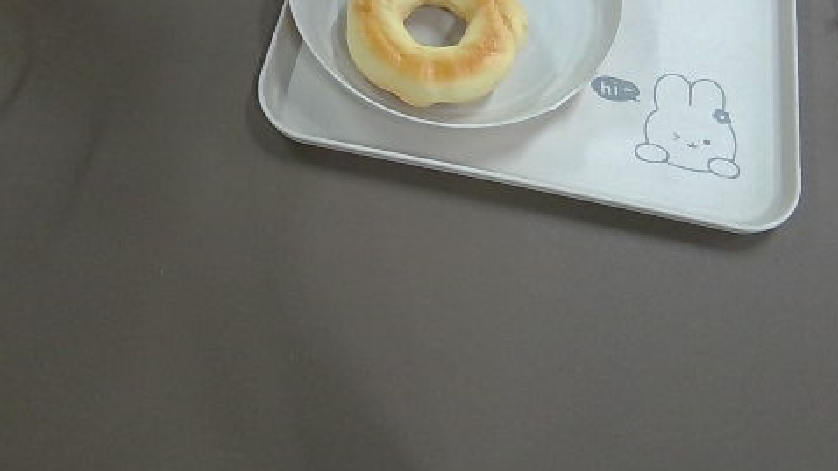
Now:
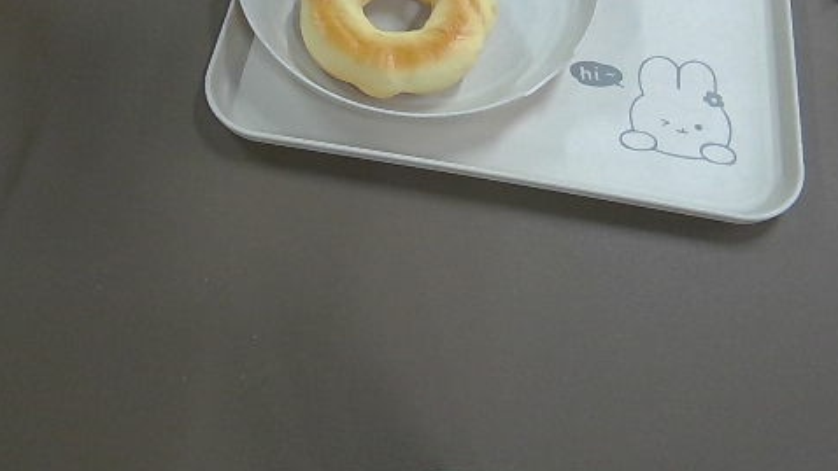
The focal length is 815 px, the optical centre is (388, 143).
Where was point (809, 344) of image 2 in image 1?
[797, 343]
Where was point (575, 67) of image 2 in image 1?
[597, 82]
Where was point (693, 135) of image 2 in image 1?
[701, 149]
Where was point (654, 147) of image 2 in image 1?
[666, 160]
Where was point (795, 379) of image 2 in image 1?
[782, 374]
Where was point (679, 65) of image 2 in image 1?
[691, 83]
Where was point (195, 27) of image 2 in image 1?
[247, 32]
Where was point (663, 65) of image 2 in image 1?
[677, 82]
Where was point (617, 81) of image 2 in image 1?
[634, 96]
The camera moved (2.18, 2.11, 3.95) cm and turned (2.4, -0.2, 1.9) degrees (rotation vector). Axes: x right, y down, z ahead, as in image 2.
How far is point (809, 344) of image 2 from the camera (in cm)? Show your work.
In image 1: (797, 343)
Lens distortion: small
Without the rotation = (797, 343) rotated by (-2.4, 0.2, -1.9) degrees = (812, 366)
Shift in y = 366 - 344 = 22 px
Pixels from centre = 366 - 143 = 223 px
Depth = (focal length * move down - pixels from centre * move ahead) / shift = (815 * 2.11 - 223 * 3.95) / 22 = (1719.65 - 880.85) / 22 = 838.8 / 22 = 38.1 cm
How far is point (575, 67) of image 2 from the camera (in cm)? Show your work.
In image 1: (597, 82)
Lens distortion: small
Without the rotation = (597, 82) rotated by (-2.4, 0.2, -1.9) degrees = (598, 109)
Shift in y = 109 - 67 = 42 px
Pixels from centre = 109 - 143 = -34 px
Depth = (focal length * move down - pixels from centre * move ahead) / shift = (815 * 2.11 - (-34) * 3.95) / 42 = (1719.65 - (-134.3)) / 42 = 1853.95 / 42 = 44.1 cm
